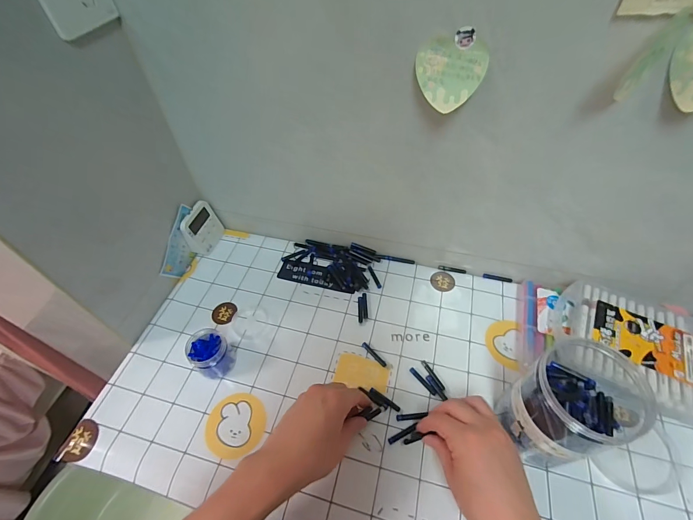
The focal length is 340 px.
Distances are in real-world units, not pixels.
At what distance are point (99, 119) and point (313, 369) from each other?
53.9cm

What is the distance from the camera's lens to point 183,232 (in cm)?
59.0

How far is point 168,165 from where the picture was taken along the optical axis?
67.4 cm

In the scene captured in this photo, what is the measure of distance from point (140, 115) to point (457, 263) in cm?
62.3

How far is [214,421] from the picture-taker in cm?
44.7

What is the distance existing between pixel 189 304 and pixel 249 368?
0.532 feet

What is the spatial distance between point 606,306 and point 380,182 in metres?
0.375

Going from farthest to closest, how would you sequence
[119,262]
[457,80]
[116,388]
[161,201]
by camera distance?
[161,201], [119,262], [116,388], [457,80]

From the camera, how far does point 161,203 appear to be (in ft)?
2.228

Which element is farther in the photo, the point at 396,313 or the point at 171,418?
the point at 396,313

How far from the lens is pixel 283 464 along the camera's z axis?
320 mm

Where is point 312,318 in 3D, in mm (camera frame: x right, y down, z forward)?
(-54, 94, 547)

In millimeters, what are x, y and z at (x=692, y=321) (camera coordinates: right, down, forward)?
(500, 89, 491)

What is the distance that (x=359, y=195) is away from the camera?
21.29 inches

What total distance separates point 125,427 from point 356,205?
448 millimetres

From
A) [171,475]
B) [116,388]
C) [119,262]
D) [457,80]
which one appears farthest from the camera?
[119,262]

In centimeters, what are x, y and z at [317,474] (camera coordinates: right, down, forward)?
(-2.8, 21.3, 33.7)

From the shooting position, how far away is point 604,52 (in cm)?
31.3

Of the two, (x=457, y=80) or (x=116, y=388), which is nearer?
(x=457, y=80)

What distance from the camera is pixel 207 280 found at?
0.598 metres

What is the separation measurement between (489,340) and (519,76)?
0.355m

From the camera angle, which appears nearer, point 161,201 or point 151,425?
point 151,425

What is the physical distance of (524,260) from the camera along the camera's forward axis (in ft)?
1.812
